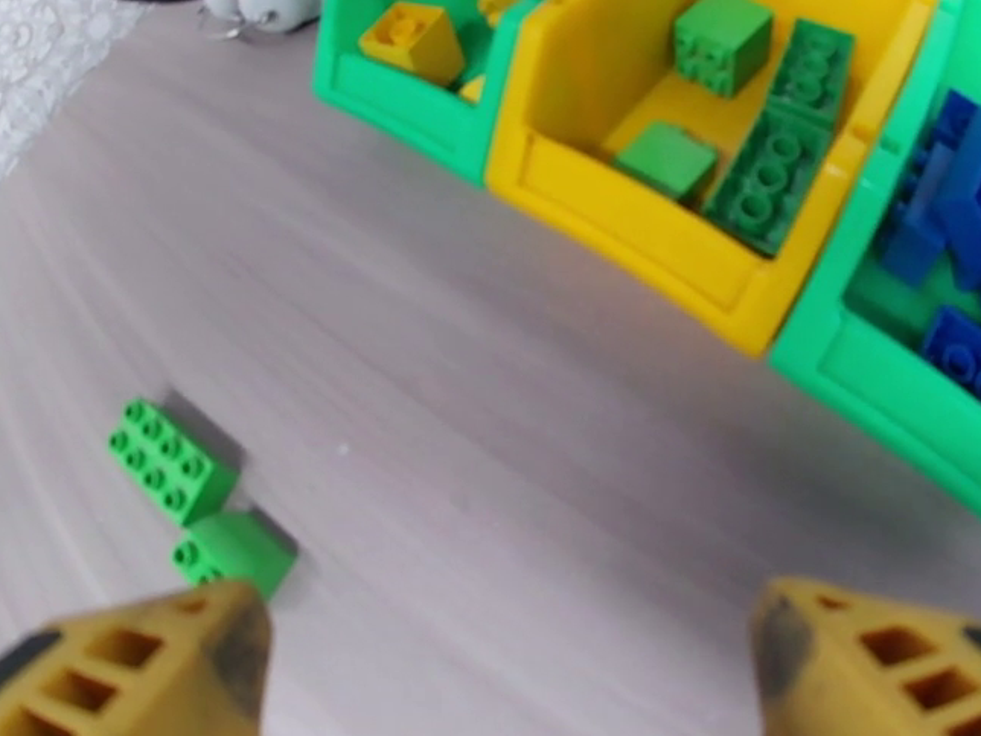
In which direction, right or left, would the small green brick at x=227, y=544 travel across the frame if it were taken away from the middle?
left

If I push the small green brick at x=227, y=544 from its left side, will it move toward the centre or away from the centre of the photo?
toward the centre

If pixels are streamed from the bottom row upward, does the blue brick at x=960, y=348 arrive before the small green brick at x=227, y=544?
no

